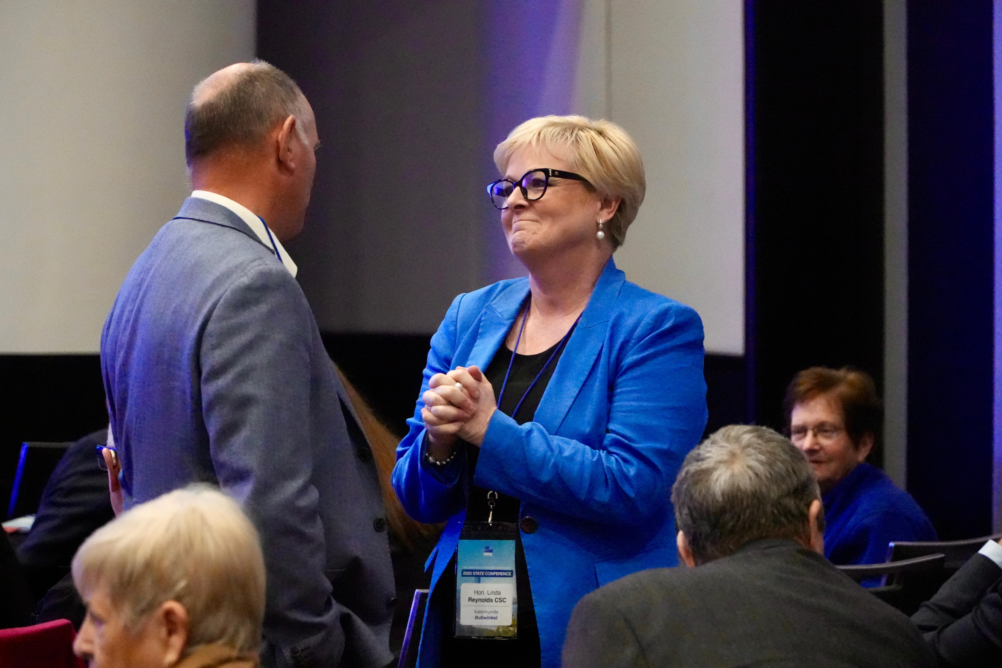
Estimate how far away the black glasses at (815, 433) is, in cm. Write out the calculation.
Edge pixels: (790, 434), (844, 431)
Real size ≈ 11.5 cm
Apparent size = sqrt((844 - 790)^2 + (434 - 431)^2) = 54 px
Focal length ≈ 4350 px
Distance from the camera = focal length * real size / apparent size = 4350 * 11.5 / 54 = 926.4 cm
